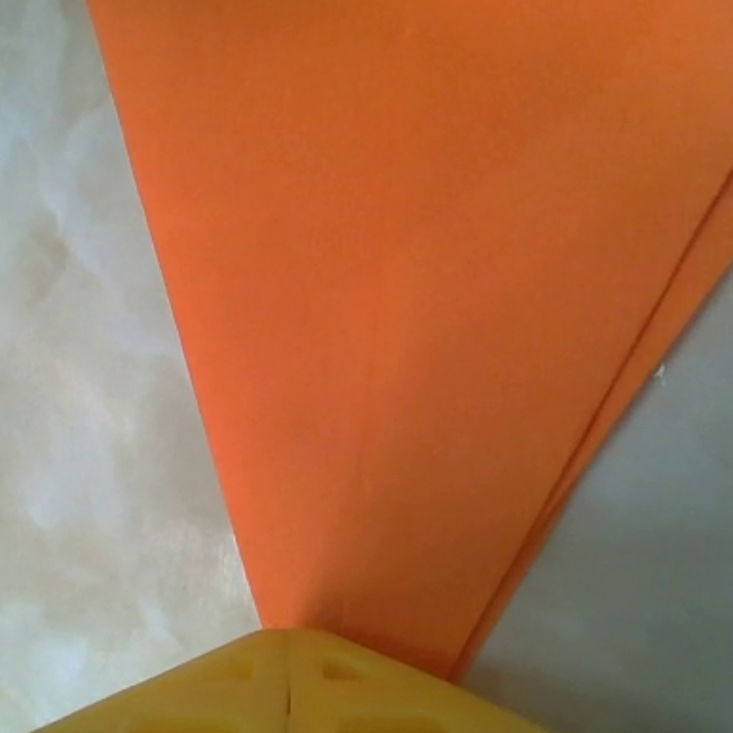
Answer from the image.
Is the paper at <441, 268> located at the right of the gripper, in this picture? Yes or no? yes
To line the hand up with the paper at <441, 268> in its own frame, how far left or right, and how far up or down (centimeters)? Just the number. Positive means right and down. (2, -5)
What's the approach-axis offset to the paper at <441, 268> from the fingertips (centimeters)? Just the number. 1
